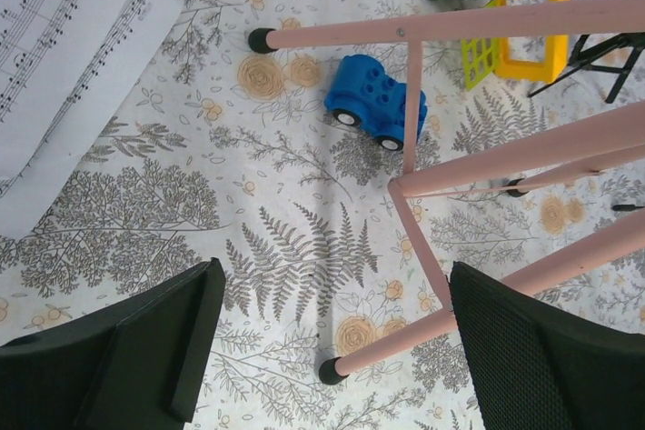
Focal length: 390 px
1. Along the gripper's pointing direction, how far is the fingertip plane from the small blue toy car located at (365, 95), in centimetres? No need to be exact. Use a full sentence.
In the pointing direction, the distance still to close between the jaws and the small blue toy car located at (365, 95) is 20 cm.
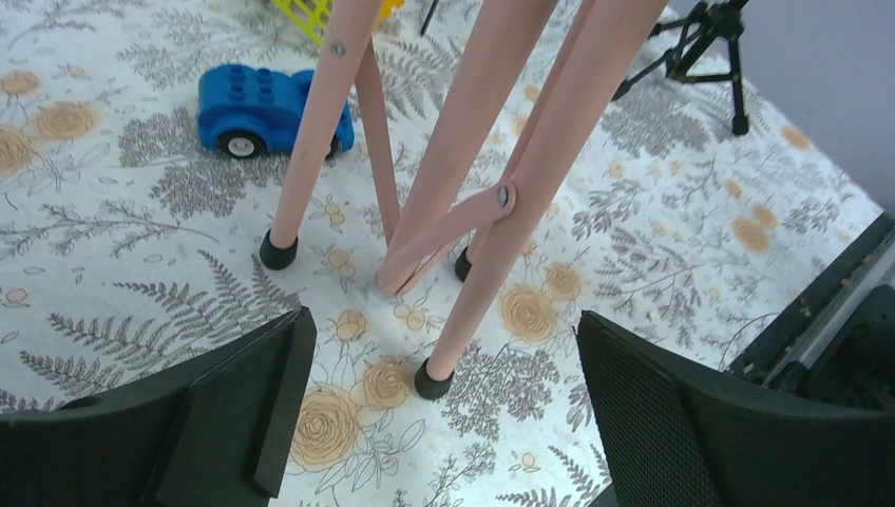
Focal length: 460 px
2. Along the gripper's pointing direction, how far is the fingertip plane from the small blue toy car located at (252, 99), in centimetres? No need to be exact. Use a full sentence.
In the pointing direction, the distance still to close between the jaws and the small blue toy car located at (252, 99) is 17 cm.
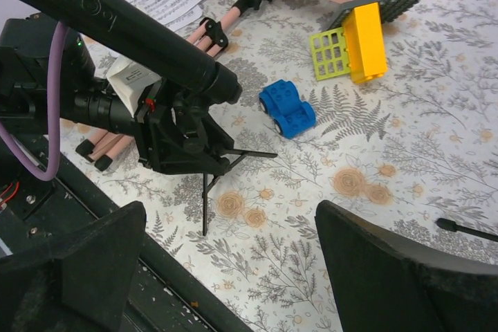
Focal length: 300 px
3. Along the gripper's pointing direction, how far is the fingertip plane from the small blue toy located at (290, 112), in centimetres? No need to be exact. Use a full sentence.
In the pointing direction, the distance still to close between the jaws and the small blue toy located at (290, 112) is 28 cm.
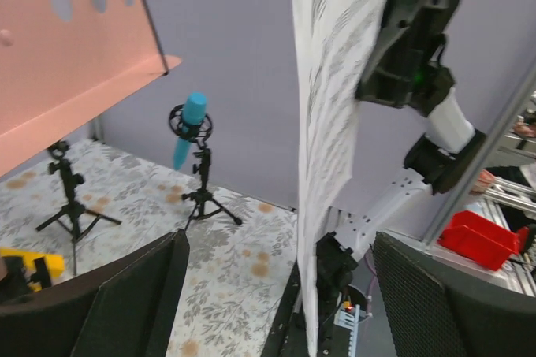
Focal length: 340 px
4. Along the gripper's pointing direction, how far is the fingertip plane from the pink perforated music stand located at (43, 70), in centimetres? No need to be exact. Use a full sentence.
In the pointing direction, the distance still to close between the jaws and the pink perforated music stand located at (43, 70) is 12 cm.
